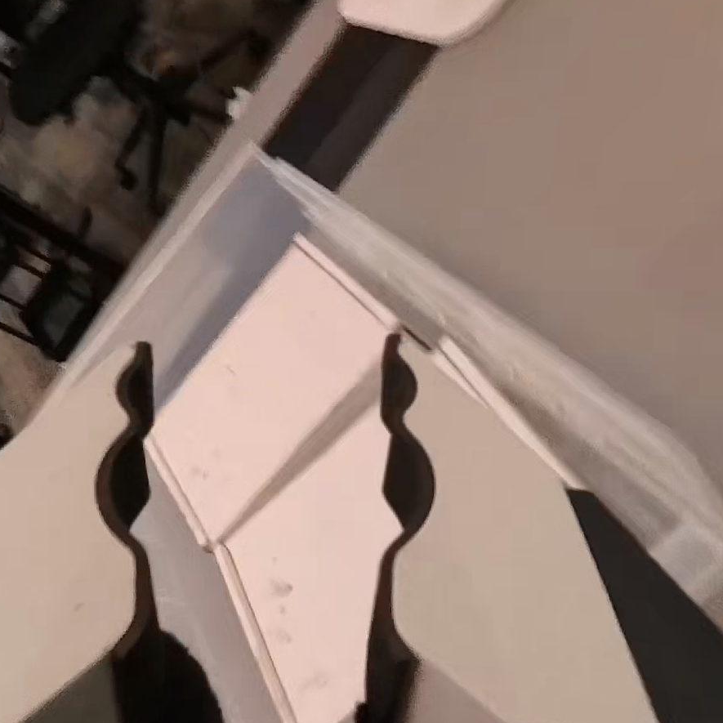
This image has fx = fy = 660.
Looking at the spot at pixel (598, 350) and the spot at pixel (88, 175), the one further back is the spot at pixel (88, 175).
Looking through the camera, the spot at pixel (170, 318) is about 15.7 inches away.
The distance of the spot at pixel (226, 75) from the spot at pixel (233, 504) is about 86.9 inches.
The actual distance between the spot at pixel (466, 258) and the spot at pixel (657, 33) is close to 5.7 inches.
